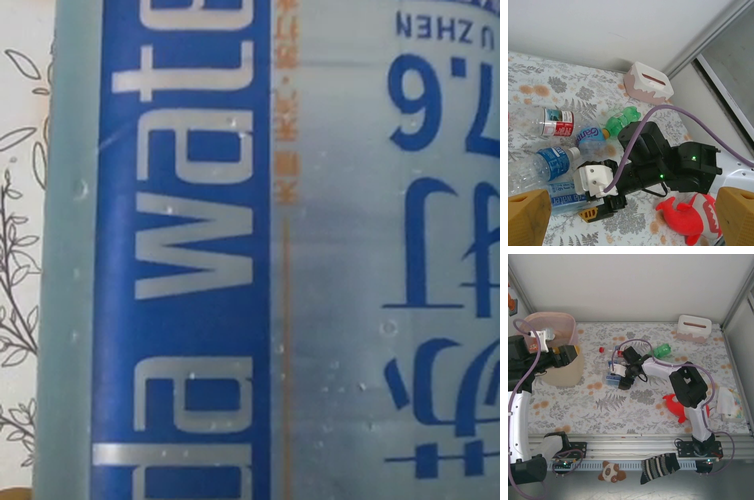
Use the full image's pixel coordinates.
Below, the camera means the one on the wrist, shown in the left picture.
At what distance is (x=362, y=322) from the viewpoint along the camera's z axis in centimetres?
5.6

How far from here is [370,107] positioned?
58 mm

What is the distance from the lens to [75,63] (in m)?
0.061

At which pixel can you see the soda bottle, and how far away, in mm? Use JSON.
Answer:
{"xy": [284, 228], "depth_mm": 56}

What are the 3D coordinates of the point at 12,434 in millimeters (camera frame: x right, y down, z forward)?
(-42, 33, 110)

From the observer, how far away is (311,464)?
0.178 feet

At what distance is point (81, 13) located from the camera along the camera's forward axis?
0.061 meters

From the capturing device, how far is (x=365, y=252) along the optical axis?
0.056 metres

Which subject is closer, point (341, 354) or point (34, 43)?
point (341, 354)

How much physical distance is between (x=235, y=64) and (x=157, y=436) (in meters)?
0.034

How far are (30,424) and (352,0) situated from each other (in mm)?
88

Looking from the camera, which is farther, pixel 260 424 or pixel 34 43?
pixel 34 43

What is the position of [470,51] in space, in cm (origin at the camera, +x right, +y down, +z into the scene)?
(2.1, -1.9, 6.1)

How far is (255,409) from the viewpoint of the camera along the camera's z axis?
5.5 cm

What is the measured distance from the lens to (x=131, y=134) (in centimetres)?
5.8
